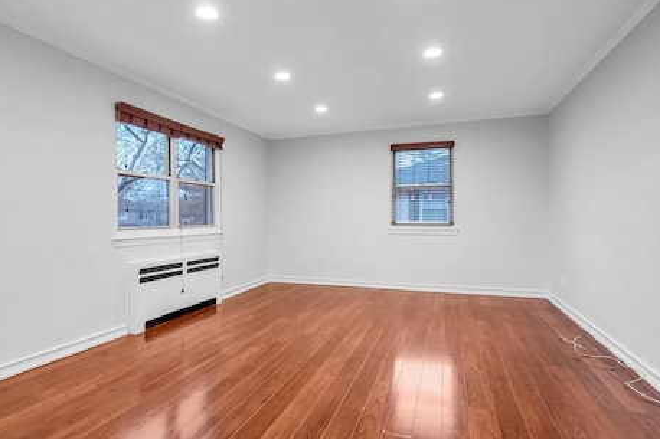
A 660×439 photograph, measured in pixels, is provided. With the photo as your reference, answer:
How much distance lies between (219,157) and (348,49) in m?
2.57

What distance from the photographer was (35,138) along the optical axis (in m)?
2.54

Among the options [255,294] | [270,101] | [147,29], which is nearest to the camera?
[147,29]

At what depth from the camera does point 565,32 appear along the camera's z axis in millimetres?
2942

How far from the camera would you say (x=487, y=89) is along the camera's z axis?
13.7 feet

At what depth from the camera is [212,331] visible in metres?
3.47

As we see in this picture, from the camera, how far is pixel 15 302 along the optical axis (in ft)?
7.85

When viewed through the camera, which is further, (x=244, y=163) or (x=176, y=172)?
(x=244, y=163)

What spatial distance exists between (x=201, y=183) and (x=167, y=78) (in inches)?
56.1

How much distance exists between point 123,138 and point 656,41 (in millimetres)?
4253

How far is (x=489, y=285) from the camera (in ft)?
17.7

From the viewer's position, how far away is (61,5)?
2.21 meters

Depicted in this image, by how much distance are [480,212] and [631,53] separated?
2738 mm

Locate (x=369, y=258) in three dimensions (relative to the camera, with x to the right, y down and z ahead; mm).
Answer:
(583, 616, 5821)

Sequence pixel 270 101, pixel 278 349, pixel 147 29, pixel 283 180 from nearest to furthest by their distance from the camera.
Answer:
pixel 147 29 < pixel 278 349 < pixel 270 101 < pixel 283 180

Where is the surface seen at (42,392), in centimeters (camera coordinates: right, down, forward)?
(-187, 112, 216)

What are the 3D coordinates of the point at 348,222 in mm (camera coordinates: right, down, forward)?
(248, 47, 5932)

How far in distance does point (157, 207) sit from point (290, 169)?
2.72 m

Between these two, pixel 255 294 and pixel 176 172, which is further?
pixel 255 294

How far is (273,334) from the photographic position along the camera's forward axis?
3423 mm

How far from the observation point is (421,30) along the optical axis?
9.14 feet

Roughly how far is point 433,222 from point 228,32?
400 cm
